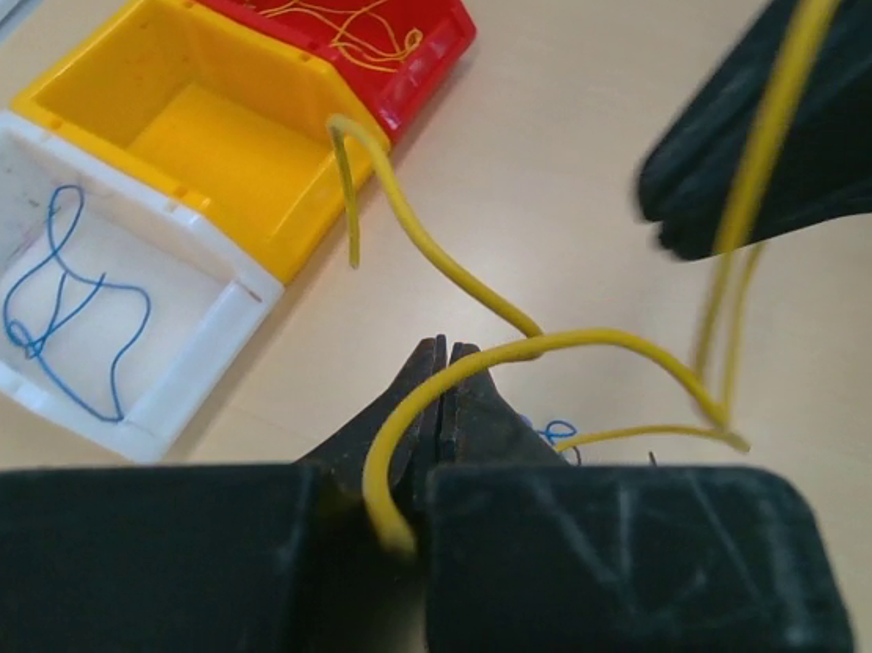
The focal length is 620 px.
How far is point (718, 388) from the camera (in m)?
0.382
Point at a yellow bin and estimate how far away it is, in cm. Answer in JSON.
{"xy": [209, 110], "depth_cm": 44.1}
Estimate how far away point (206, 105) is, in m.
0.442
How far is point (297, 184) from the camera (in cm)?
42.1
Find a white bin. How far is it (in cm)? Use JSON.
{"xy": [140, 237], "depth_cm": 39.1}
